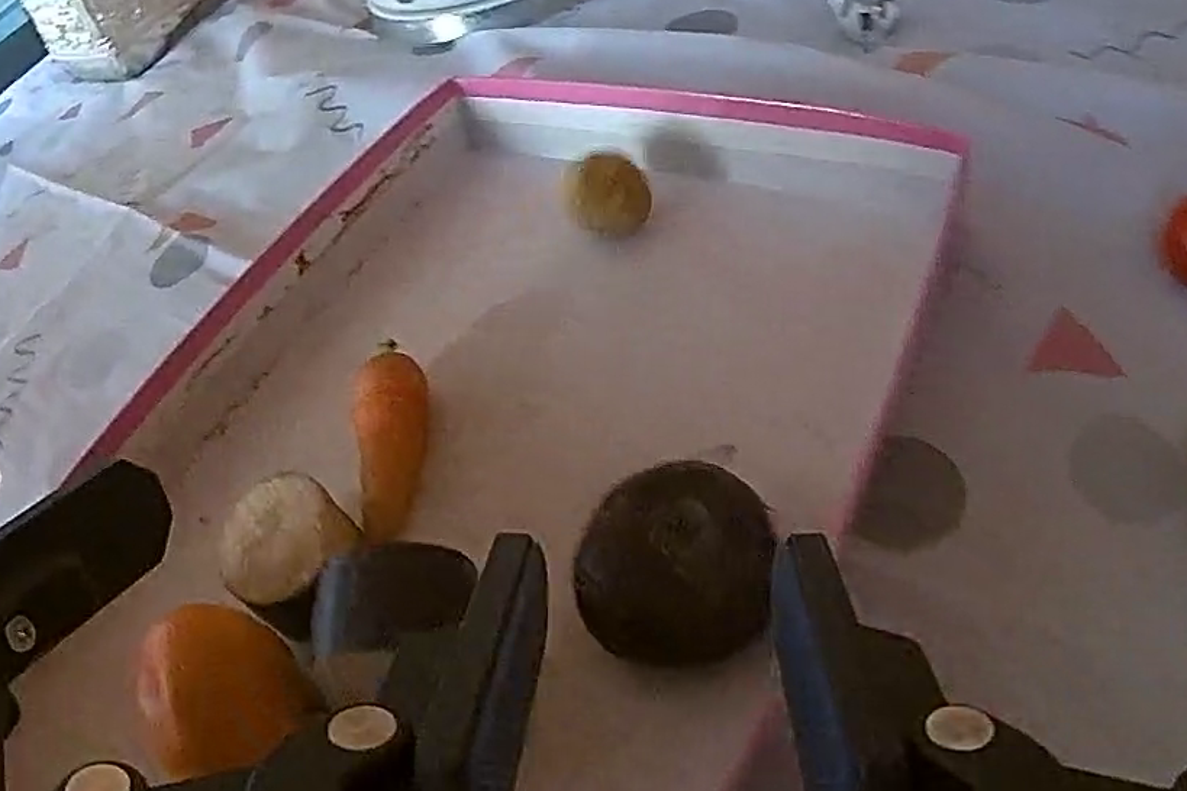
Would the carrot have a bigger row number than the dark round fruit near (x=674, y=564) in an image array where row 0 is the top?
Answer:
no
If this photo were turned upside down, which would then appear lower in it: the carrot or the dark round fruit near (x=674, y=564)?
Answer:
the carrot
In which direction, rightward or leftward from the camera, would a sideways sweep of the carrot bring it into contact with the small yellow-green fruit near (x=609, y=194)?
Answer:
rightward
Suppose the carrot slid a tiny bit left within the picture. Would its on-screen distance from the small yellow-green fruit near (x=609, y=194) grow?
Answer:
yes
Would a stick that only spans the distance from the camera to the small yellow-green fruit near (x=609, y=194) be long enough to touch the dark round fruit near (x=674, y=564) from the camera?
Answer:
yes
